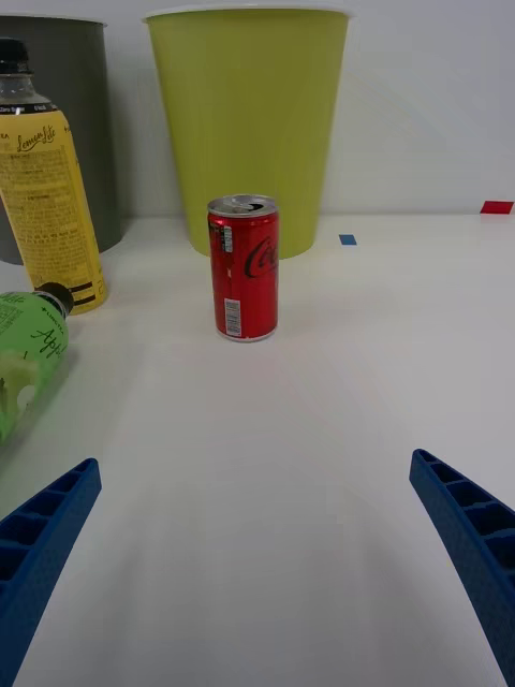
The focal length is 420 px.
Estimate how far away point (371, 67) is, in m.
0.51
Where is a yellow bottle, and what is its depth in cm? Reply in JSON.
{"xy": [49, 193], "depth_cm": 32.6}
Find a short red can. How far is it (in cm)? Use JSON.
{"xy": [245, 269], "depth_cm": 30.3}
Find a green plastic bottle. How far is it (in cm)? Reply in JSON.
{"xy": [24, 350], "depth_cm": 25.4}
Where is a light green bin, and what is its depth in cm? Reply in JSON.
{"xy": [251, 118], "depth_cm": 38.6}
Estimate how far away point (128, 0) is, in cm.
47.4
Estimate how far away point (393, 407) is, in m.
0.28
